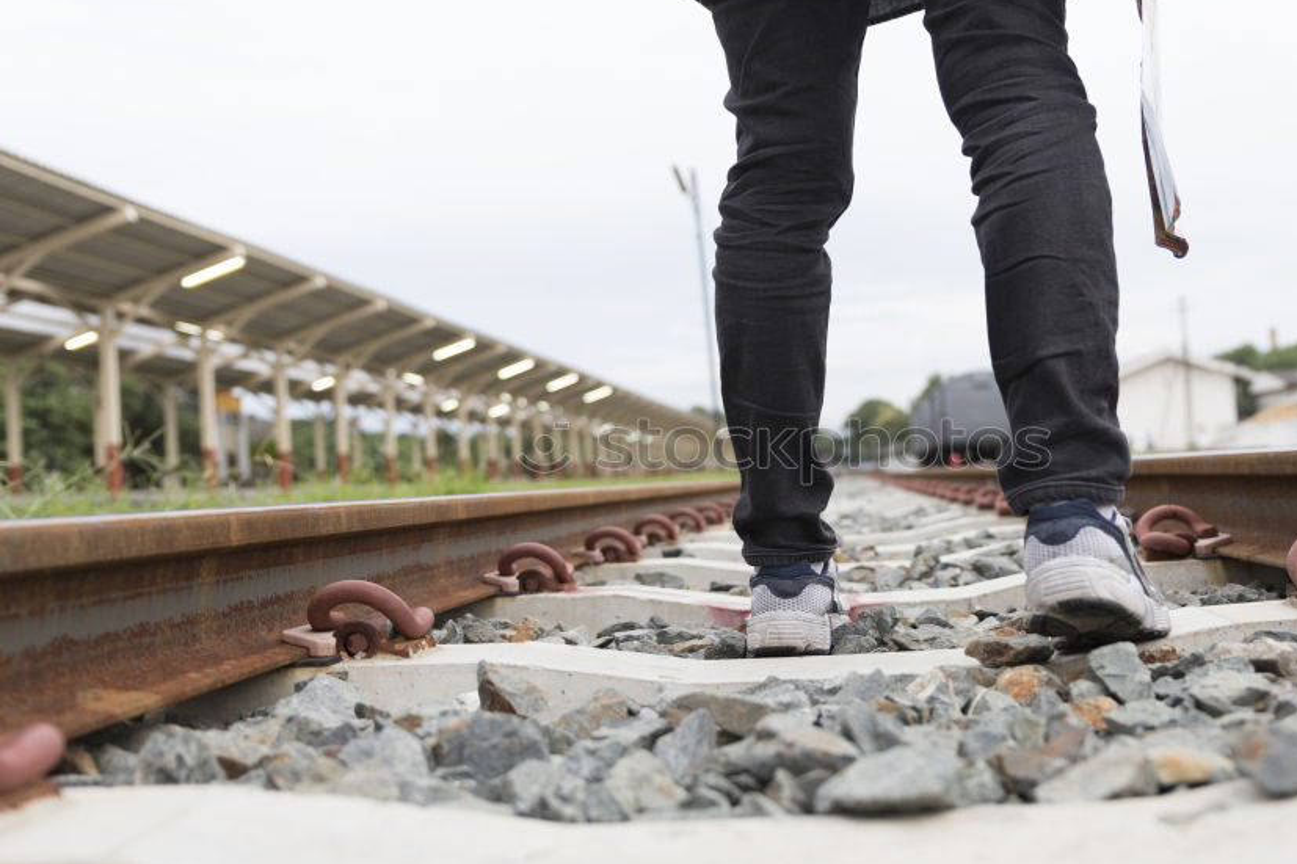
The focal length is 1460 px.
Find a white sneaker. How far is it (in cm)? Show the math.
Pixel: (1089, 579)
Edge pixels: (1031, 510), (1139, 640)
Apparent size = sqrt((1139 - 1031)^2 + (640 - 510)^2) = 169 px
Actual size: about 14.0 cm
Depth = focal length * actual size / apparent size = 1460 * 14.0 / 169 = 120.9 cm
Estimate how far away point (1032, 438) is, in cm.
124.8
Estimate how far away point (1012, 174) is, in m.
1.254
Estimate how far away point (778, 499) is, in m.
1.411
